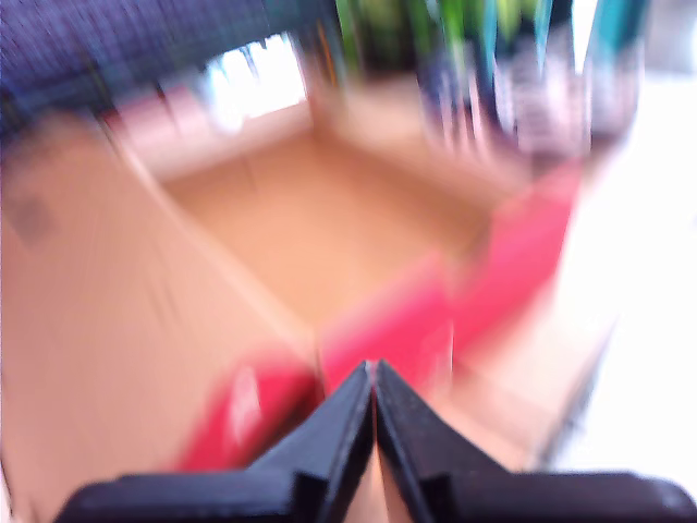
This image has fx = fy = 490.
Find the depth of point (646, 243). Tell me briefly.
The distance between the lens and point (646, 243) is 45.7cm.
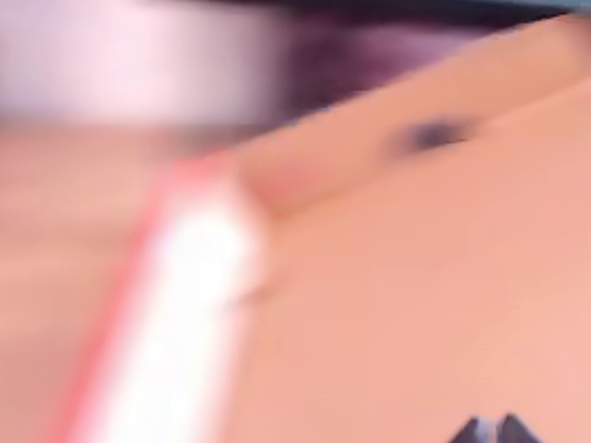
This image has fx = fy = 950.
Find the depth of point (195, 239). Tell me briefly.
The distance between the lens and point (195, 239) is 41.5cm.
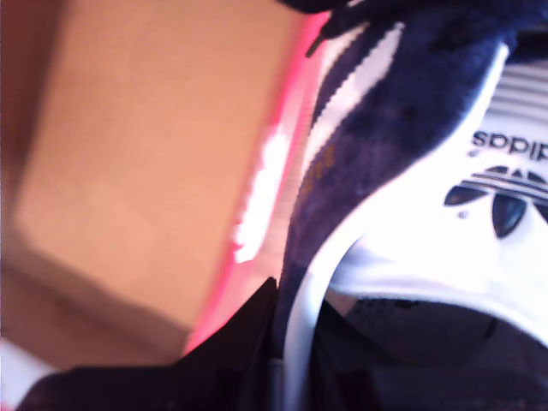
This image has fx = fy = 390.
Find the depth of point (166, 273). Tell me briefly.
The distance between the lens and point (166, 273) is 29.1cm.
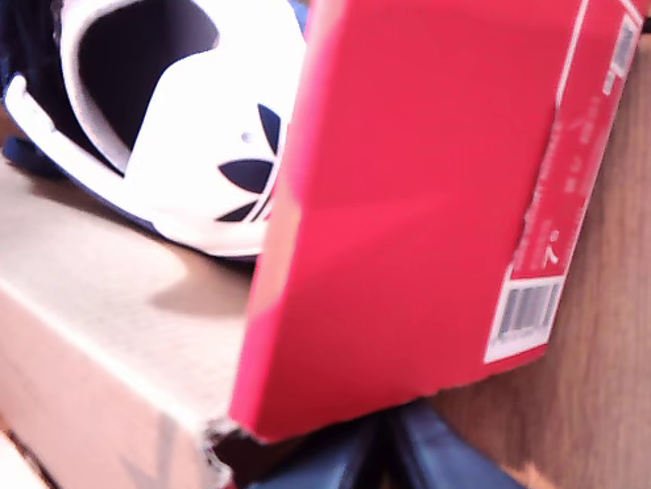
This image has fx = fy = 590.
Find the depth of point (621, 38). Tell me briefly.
The distance between the lens and point (621, 38) is 13.1cm.
